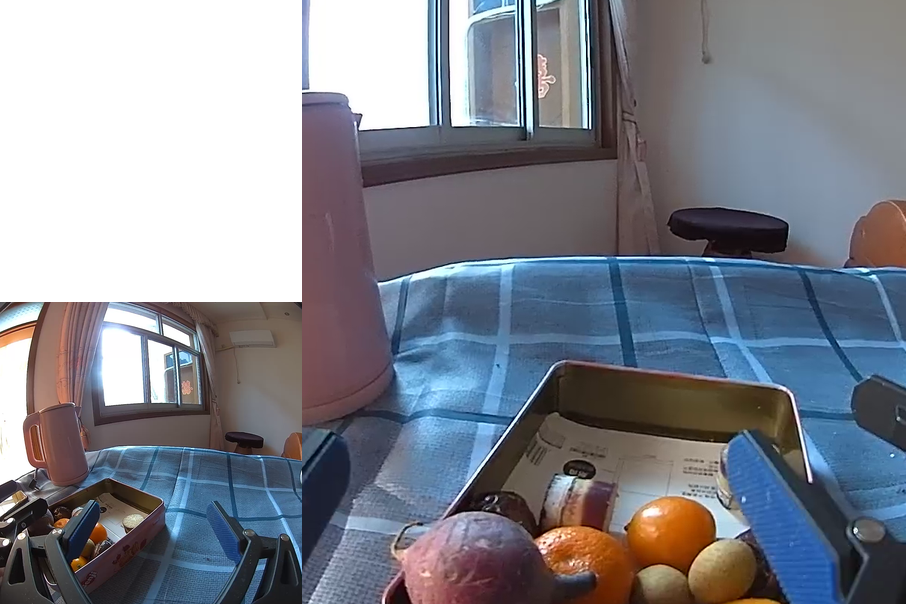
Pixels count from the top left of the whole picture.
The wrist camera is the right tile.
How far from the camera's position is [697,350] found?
0.379 m

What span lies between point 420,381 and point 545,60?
196.3 cm

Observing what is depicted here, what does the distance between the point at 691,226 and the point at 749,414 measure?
191.0 cm

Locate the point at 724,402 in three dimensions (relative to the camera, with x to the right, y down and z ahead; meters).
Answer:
(0.076, 0.061, 0.273)

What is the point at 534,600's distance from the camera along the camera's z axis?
0.375 ft

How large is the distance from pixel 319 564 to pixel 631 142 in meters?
2.435

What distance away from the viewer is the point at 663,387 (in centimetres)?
27.8

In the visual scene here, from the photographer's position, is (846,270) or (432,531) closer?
(432,531)

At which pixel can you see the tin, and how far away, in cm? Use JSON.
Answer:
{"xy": [668, 390], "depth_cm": 27.8}

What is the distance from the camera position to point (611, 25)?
6.902 ft

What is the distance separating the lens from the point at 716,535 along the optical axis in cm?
18.6

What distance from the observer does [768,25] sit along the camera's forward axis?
2.098 meters

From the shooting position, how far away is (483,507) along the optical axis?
6.66 inches

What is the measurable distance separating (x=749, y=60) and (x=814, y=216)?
3.058 feet

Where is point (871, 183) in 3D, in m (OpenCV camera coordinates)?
(1.494, -0.635, 2.151)

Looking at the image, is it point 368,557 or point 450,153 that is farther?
point 450,153

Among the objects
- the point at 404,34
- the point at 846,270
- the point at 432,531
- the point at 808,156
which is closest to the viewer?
the point at 432,531

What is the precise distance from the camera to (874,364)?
0.381 meters
